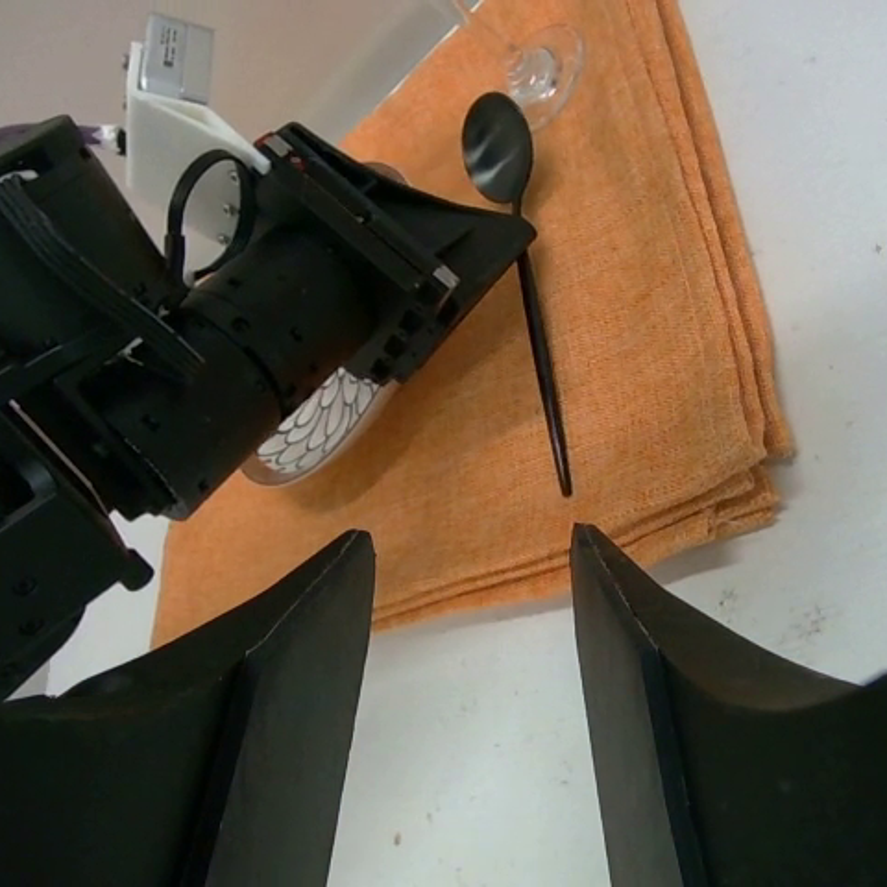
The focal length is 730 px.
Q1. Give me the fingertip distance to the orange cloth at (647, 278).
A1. About 0.190 m.

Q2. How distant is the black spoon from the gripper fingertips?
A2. About 0.267 m.

